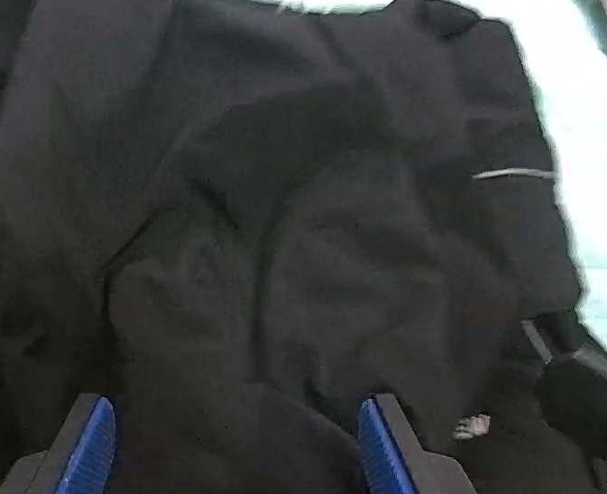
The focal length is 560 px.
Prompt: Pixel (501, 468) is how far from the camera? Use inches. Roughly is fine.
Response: About 11 in.

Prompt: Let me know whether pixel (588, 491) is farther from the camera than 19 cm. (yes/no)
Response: yes

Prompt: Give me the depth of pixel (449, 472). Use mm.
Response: 90 mm or so.

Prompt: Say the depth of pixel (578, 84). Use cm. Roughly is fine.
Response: Pixel (578, 84) sits about 55 cm away.

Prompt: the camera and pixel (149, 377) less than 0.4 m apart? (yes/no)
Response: yes

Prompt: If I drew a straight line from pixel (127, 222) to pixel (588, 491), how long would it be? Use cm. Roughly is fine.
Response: Around 32 cm.

